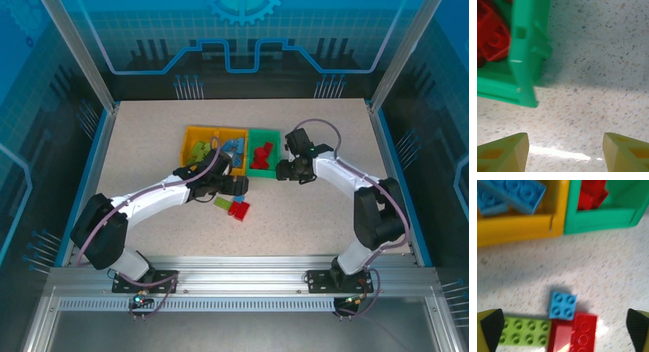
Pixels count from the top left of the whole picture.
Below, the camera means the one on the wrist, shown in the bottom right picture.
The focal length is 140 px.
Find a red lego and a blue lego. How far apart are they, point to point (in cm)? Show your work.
Red lego: at (584, 332), depth ≈ 17.8 cm
Blue lego: at (562, 305), depth ≈ 17.6 cm
Offset in the image plane ≈ 4.5 cm
Depth offset = 17.8 - 17.6 = 0.2 cm
Total distance = sqrt(offset in the image plane^2 + depth offset^2) = sqrt(4.5^2 + 0.2^2) = 4.5 cm
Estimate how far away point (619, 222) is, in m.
0.196
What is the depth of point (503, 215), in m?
0.177
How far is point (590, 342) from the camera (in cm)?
17.9
